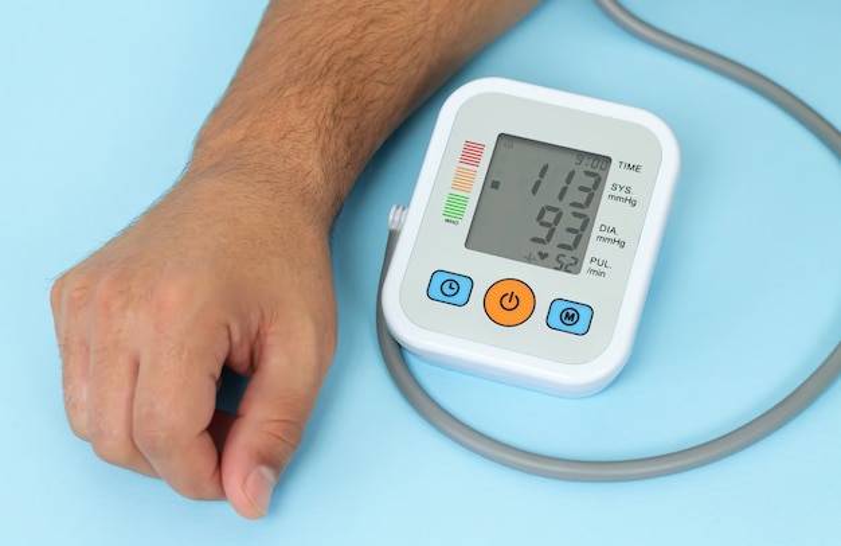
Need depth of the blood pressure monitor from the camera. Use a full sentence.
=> The blood pressure monitor is at a depth of 70.8 cm.
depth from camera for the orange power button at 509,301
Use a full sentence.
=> The orange power button at 509,301 lies at roughly 69.3 cm from the camera.
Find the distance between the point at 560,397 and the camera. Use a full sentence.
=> The picture puts the point at 560,397 at a depth of 69.7 cm.
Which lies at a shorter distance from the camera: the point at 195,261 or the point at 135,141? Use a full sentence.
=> In this photo, of the point at 195,261 and the point at 135,141, the one closer to the camera is the point at 195,261.
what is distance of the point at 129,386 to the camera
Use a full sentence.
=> The camera is separated from the point at 129,386 by 65.7 cm.
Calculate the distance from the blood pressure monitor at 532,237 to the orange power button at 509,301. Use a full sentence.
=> The distance separating the blood pressure monitor at 532,237 and the orange power button at 509,301 is roughly 3.2 cm.
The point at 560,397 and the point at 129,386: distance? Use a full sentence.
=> The real-world distance between the point at 560,397 and the point at 129,386 is approximately 17.4 cm.
